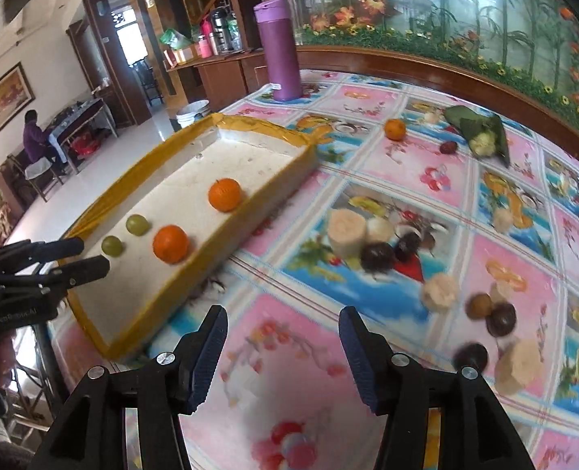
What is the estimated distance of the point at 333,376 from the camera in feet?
0.466

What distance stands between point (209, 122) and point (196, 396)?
34.8cm

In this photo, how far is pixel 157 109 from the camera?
3.218 metres

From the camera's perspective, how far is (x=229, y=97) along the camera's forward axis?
144.0cm

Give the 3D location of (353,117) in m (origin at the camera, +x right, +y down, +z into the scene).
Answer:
(0.104, -0.190, 0.363)

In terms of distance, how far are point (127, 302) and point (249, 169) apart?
20.4 centimetres

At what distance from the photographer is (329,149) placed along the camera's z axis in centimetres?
30.4

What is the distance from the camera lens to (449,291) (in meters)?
0.152

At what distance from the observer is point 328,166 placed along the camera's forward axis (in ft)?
0.913

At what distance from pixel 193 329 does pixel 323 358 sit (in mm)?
101

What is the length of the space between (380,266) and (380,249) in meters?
0.013

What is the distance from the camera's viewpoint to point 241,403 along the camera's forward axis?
135mm

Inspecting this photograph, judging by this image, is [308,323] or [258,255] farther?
[258,255]

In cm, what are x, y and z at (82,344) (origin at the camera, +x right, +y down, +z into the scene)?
(-20.2, 10.5, 16.3)

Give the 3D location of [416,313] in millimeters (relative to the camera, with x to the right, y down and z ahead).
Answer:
(95, 57, 160)

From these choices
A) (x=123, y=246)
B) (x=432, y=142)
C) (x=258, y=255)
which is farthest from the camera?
(x=432, y=142)

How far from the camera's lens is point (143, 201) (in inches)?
11.40

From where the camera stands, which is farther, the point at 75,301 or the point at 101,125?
the point at 101,125

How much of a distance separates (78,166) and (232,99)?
2891mm

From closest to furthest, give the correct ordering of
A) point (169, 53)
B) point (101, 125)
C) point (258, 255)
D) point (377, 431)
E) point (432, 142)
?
point (377, 431)
point (258, 255)
point (432, 142)
point (169, 53)
point (101, 125)

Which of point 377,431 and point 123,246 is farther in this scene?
point 123,246

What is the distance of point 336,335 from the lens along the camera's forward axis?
0.527 ft

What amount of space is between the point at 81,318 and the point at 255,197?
0.193m
